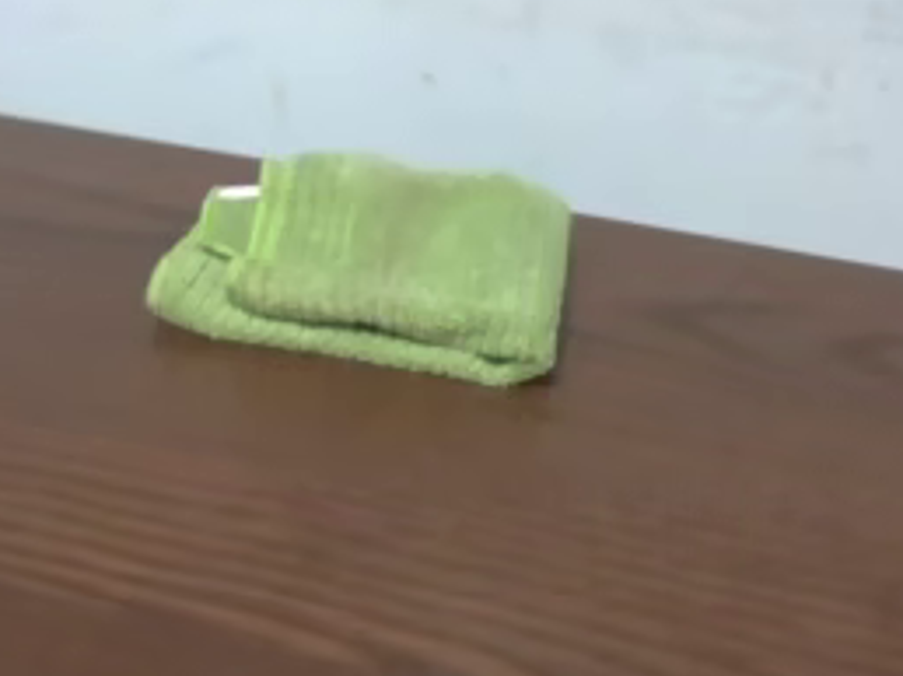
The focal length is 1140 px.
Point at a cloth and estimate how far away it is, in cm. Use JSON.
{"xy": [372, 260], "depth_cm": 48.2}
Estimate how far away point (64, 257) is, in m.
0.519
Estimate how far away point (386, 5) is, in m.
0.630
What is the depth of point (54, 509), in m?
0.374
